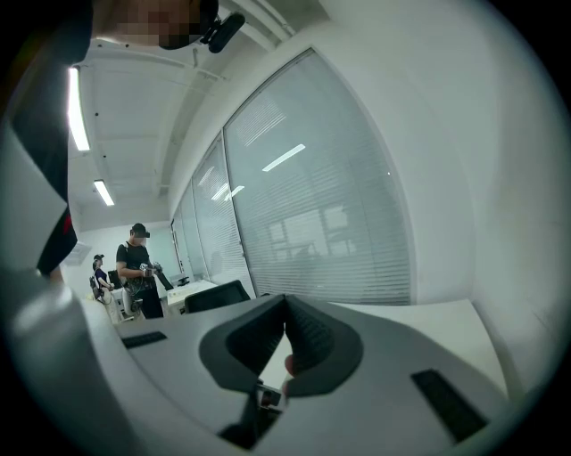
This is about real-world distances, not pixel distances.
line length the spot at (321, 245) to the spot at (343, 157): 44 cm
the spot at (252, 156) depth (from camera): 89 cm
range to the spot at (264, 282): 96 cm
the spot at (343, 157) distance from lens: 55 cm
front-most of the spot at (221, 257), the spot at (321, 245): the spot at (321, 245)
proximity winner the spot at (194, 299) vs the spot at (205, 161): the spot at (194, 299)
